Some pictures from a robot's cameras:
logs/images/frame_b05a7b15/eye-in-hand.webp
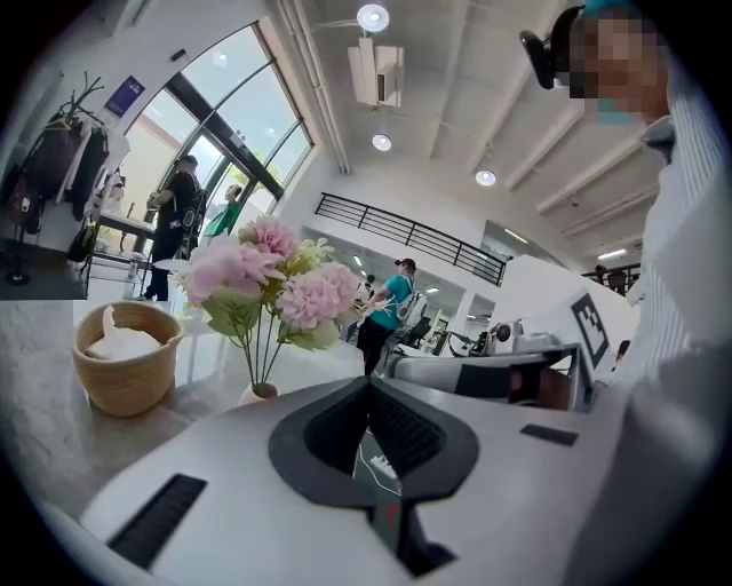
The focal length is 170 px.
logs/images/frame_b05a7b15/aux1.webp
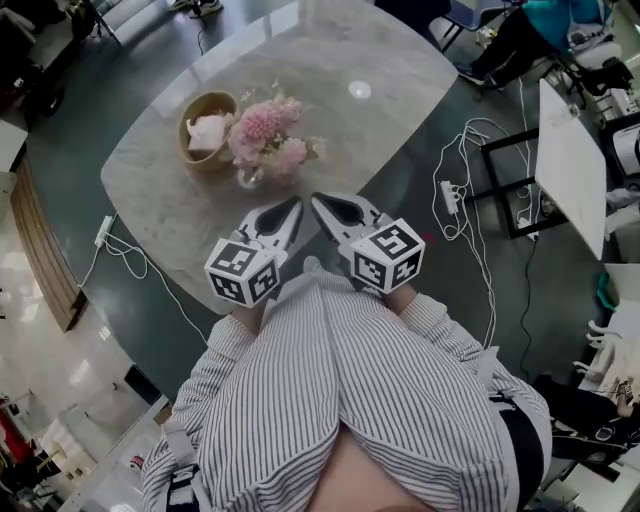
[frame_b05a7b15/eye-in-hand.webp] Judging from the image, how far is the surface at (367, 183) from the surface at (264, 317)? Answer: 6.11 meters
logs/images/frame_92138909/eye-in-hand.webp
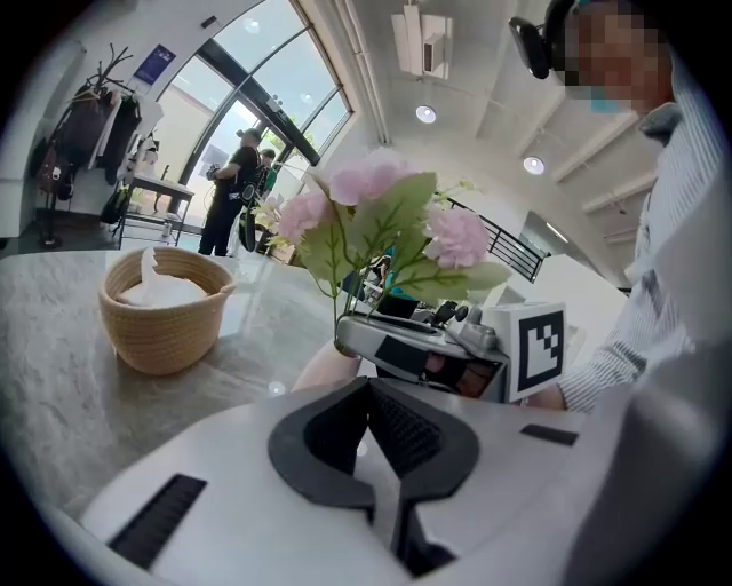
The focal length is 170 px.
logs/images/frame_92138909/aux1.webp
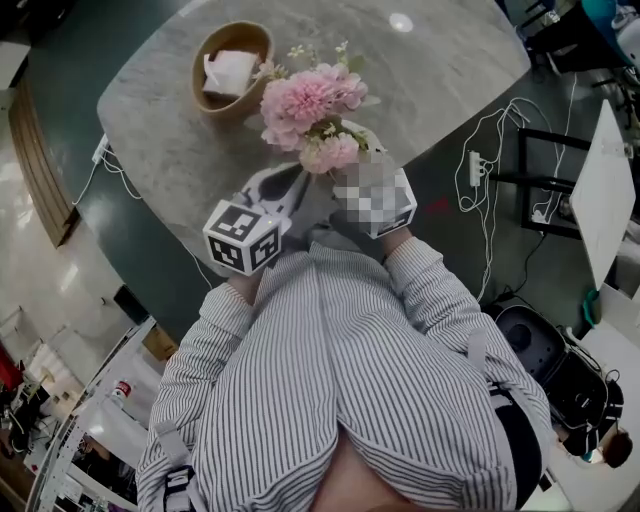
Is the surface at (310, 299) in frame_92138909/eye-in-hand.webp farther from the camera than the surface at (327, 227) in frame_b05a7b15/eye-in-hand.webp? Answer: No
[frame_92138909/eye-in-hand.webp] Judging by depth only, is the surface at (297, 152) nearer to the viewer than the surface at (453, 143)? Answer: Yes
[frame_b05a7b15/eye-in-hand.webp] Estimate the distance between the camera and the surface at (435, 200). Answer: 5.13 meters
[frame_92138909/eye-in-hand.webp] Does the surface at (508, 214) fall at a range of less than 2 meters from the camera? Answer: No
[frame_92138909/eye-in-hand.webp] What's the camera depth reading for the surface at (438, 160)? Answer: 4.48 meters
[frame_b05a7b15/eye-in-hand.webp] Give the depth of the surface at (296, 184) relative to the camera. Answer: 4.19 meters
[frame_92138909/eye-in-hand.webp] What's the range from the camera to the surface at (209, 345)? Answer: 0.19 meters
